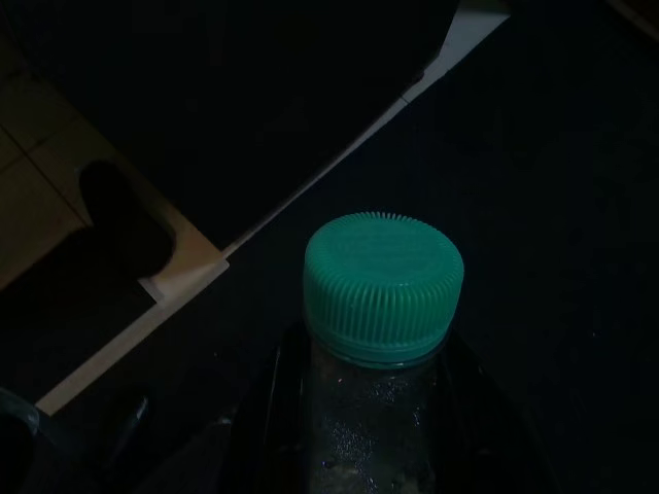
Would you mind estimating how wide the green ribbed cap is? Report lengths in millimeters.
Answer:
approx. 27 mm
